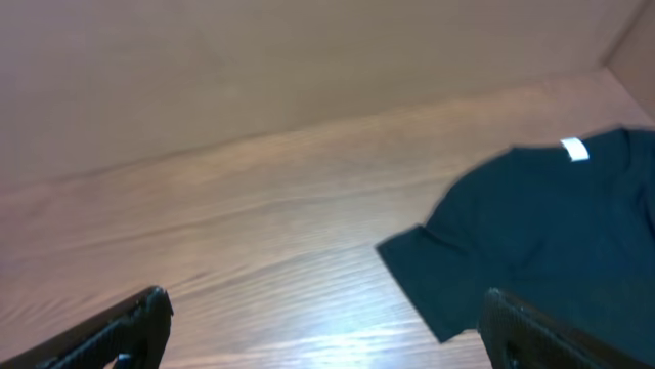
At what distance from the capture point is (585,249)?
457mm

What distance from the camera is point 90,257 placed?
0.574 meters

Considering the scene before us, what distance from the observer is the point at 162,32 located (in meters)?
0.435

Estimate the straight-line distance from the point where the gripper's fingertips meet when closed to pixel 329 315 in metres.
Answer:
0.403

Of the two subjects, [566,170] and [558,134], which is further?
[558,134]

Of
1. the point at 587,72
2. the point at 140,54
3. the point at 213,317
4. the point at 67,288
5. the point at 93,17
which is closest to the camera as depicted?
the point at 93,17

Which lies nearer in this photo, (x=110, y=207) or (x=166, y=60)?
(x=166, y=60)

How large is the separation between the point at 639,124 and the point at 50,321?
100.6 cm

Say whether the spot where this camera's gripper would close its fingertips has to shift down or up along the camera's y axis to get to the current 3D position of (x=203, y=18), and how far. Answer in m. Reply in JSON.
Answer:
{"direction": "up", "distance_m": 0.247}

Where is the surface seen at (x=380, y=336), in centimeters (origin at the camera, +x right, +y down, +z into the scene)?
(7.5, 20.6, 44.4)

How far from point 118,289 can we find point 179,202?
170mm

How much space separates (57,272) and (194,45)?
0.460 meters

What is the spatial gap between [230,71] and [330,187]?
0.797ft

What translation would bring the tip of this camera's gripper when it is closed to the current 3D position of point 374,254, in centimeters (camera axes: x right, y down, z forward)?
(7.5, 7.3, 40.6)

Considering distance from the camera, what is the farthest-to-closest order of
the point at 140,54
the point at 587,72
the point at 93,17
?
the point at 587,72 → the point at 140,54 → the point at 93,17

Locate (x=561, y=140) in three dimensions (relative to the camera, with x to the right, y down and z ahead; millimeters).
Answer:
(393, -70, 546)

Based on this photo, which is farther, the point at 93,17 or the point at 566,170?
the point at 566,170

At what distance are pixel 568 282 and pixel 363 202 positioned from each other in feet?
0.986

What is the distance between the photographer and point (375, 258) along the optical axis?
1.634 feet

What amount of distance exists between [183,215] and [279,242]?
0.190m

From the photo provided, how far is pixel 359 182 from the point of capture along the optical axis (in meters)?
0.567

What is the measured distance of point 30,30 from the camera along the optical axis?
40.4 centimetres

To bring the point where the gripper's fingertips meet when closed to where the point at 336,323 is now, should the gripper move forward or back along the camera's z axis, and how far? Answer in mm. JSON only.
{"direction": "forward", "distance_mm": 366}

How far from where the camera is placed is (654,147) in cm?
51.4

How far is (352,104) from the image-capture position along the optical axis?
0.611 meters

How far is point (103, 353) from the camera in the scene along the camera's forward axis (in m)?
0.068

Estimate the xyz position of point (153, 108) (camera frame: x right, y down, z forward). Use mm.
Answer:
(-282, -123, 544)
